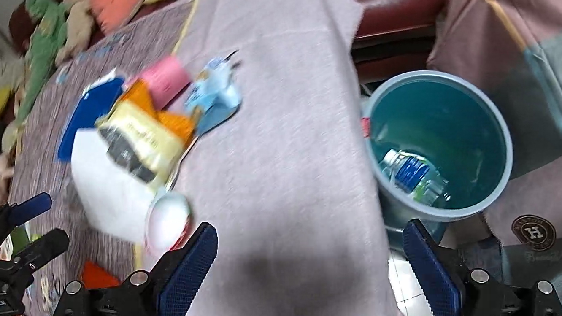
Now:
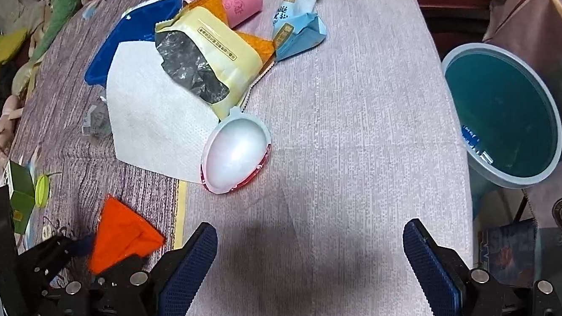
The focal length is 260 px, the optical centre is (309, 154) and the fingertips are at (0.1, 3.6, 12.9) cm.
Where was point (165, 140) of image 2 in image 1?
[119, 214]
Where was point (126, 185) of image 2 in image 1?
[99, 246]
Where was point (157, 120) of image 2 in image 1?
[111, 198]
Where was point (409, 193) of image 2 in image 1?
[307, 250]
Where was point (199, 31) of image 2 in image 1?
[126, 125]
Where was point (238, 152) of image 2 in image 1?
[167, 224]
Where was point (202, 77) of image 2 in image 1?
[137, 161]
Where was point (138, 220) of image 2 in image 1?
[109, 276]
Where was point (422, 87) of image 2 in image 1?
[325, 144]
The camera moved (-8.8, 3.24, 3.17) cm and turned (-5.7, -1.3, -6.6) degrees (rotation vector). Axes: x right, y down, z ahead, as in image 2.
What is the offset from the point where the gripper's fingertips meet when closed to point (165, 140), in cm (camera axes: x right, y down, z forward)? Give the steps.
In image 1: (119, 214)
Lens distortion: too large to triangulate
Depth by eye ≈ 21.5 cm
Right of the camera ≈ -13.4 cm
Down from the camera ≈ -1.3 cm
From the fingertips = (right, down, depth) - fingertips = (-13.4, -1.3, 21.5) - (0.1, 3.6, 12.9) = (-13.5, -4.9, 8.6) cm
Would closing now pinch that exact spot? no
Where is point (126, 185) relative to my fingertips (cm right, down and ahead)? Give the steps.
In image 1: (99, 246)
Lens distortion: too large to triangulate
Depth by eye ≈ 23.5 cm
Right of the camera ≈ -20.3 cm
Down from the camera ≈ 3.4 cm
From the fingertips = (right, down, depth) - fingertips = (-20.3, 3.4, 23.5) - (0.1, 3.6, 12.9) = (-20.4, -0.2, 10.6) cm
Would closing now pinch that exact spot? no
